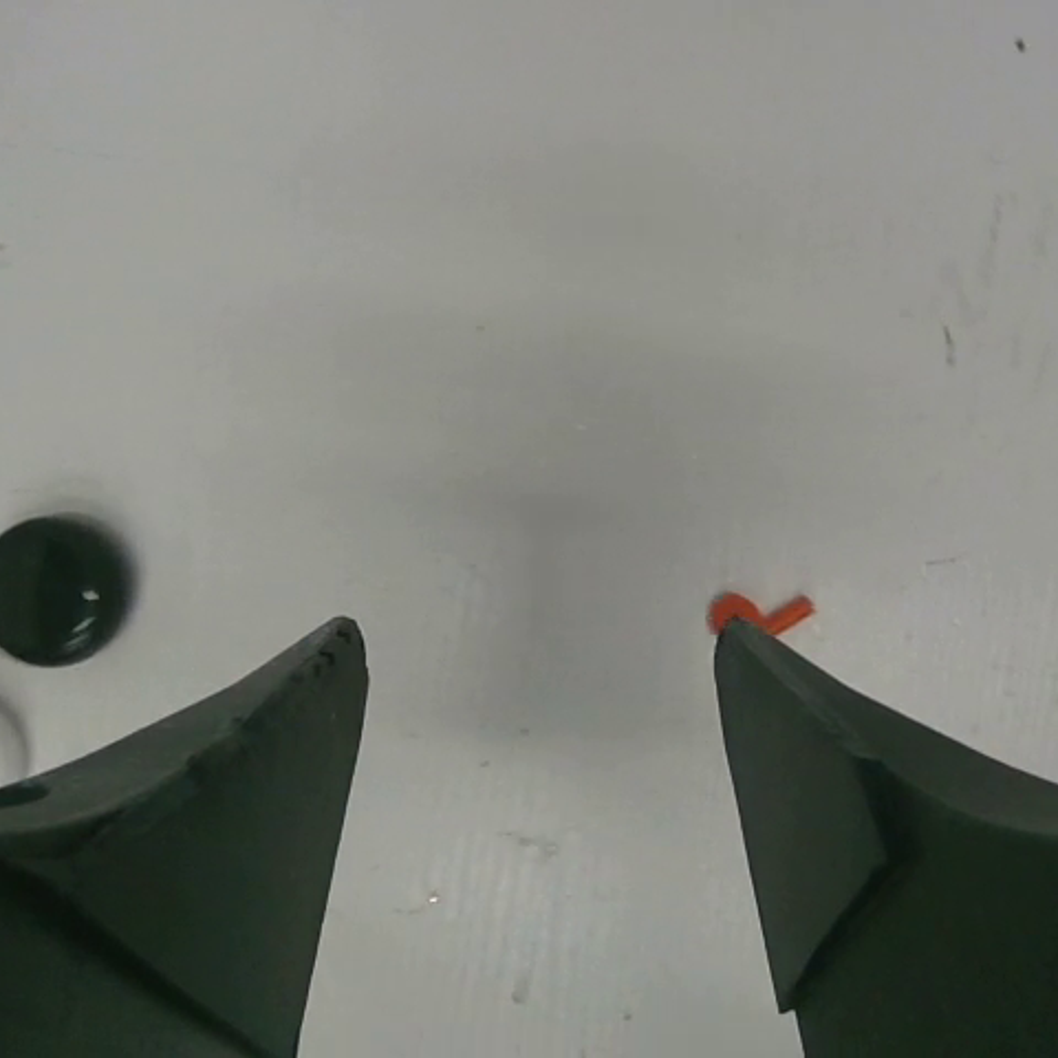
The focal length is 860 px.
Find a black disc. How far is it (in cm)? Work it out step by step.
Location: (54, 578)
Edges: (54, 516), (54, 666)
Apparent size = 666 - 516 = 150 px
Real size ≈ 4.8 cm
Depth = focal length × real size / apparent size = 860 × 4.8 / 150 = 27.5 cm
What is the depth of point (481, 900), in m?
0.280
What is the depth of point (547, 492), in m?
0.279
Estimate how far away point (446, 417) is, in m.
0.281
